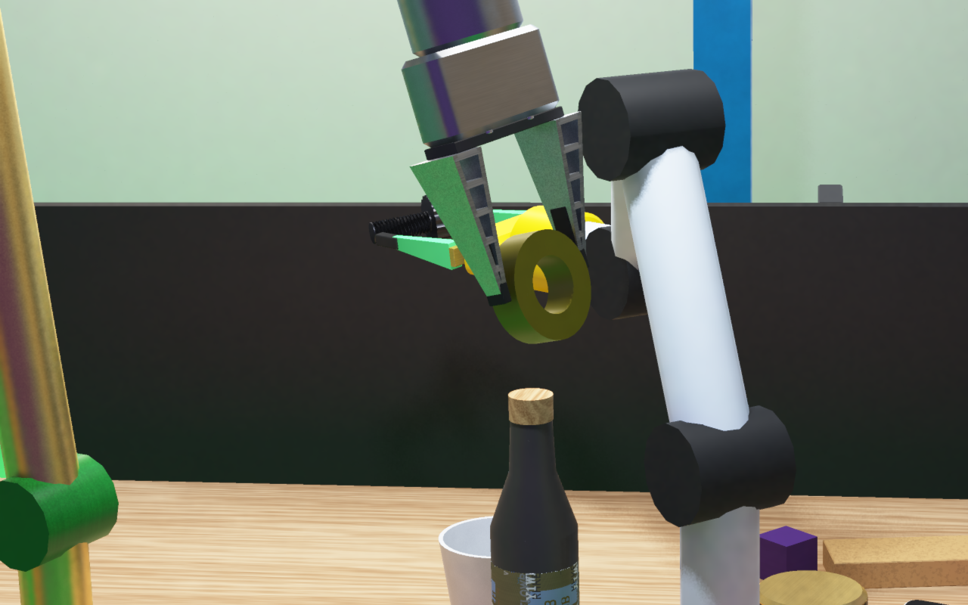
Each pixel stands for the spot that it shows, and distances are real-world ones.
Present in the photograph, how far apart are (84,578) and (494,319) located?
744 millimetres

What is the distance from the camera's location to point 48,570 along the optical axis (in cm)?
134.9

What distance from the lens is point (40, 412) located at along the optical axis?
133.1 cm

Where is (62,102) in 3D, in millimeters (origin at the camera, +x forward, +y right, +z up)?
(4924, -997, 473)

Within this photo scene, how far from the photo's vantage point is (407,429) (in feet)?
6.82

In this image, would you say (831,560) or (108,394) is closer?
(831,560)

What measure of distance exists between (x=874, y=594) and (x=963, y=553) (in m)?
0.08

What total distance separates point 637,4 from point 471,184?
141.62 inches

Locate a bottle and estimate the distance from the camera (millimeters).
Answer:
[533, 514], 1387 millimeters

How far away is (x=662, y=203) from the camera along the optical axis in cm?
143.0

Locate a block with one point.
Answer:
(787, 551)

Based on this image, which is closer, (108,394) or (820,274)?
(820,274)

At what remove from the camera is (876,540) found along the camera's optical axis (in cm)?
170.1

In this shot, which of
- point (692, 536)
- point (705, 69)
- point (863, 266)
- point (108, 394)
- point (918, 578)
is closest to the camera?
point (692, 536)

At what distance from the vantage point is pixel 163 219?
206.6cm

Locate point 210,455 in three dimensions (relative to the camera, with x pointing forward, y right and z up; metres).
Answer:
(2.117, -0.278, -0.156)

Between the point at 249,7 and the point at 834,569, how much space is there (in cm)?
335.3

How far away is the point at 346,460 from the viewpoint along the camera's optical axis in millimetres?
2096

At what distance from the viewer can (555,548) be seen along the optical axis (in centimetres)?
139.0
